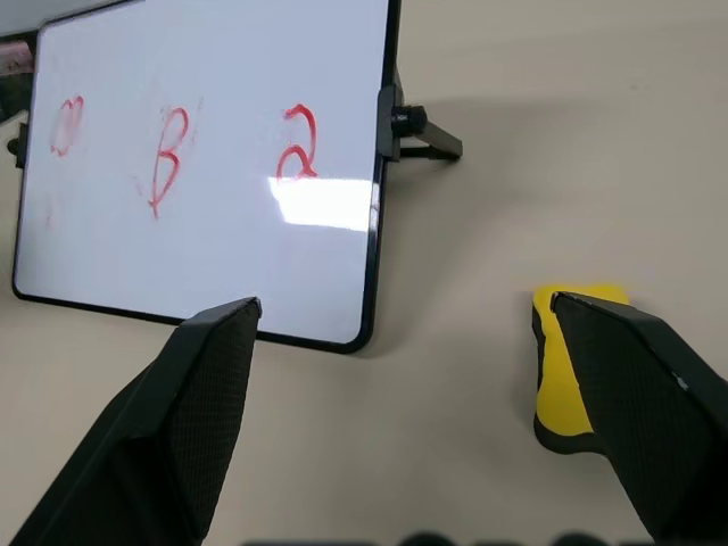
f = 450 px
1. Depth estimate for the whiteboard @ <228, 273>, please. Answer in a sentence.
Looking through the camera, the whiteboard @ <228, 273> is about 23.5 cm away.
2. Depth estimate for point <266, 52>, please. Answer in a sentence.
Looking through the camera, point <266, 52> is about 22.6 cm away.
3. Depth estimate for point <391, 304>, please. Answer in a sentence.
Looking through the camera, point <391, 304> is about 22.0 cm away.
